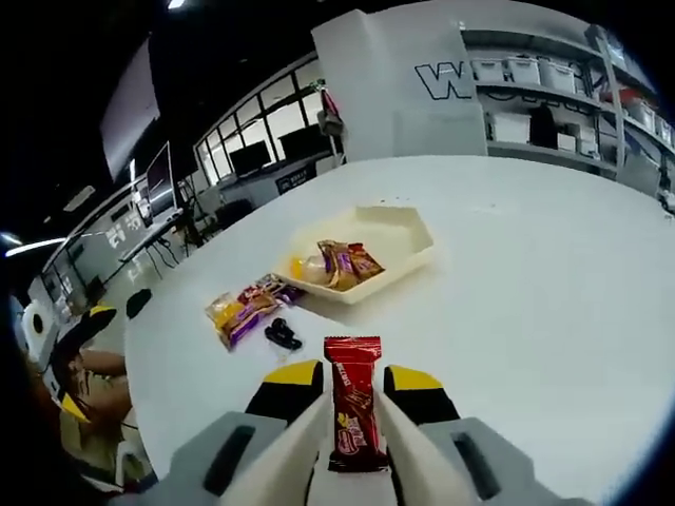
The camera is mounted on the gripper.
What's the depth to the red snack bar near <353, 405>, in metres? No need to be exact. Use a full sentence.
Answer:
The red snack bar near <353, 405> sits 0.09 m from the camera.
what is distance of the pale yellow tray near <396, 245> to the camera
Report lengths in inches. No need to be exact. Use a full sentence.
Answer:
The distance from the camera to the pale yellow tray near <396, 245> is 12 in.
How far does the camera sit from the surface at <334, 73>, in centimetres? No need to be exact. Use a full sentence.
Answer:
Seen from the camera, the surface at <334, 73> lies at a depth of 192 cm.
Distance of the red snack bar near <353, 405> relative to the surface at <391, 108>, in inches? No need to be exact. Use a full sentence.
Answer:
The real-world distance between the surface at <391, 108> and the red snack bar near <353, 405> is approximately 107 in.
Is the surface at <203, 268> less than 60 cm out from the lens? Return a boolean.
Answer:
true
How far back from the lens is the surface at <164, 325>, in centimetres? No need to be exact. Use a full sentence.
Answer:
From the viewpoint of this photo, the surface at <164, 325> is 28 cm away.
